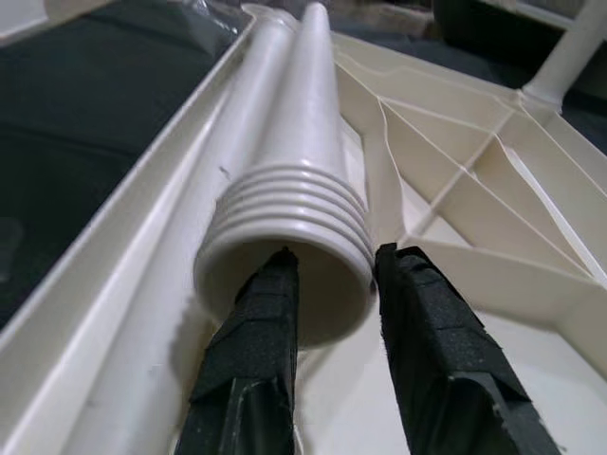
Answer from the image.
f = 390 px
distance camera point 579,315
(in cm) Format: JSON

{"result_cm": 19.3}

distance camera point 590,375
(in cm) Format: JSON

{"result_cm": 18.2}

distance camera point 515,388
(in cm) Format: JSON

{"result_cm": 5.9}

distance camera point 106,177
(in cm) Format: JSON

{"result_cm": 19.8}

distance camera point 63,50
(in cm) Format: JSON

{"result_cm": 28.5}

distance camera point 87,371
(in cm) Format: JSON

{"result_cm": 12.2}

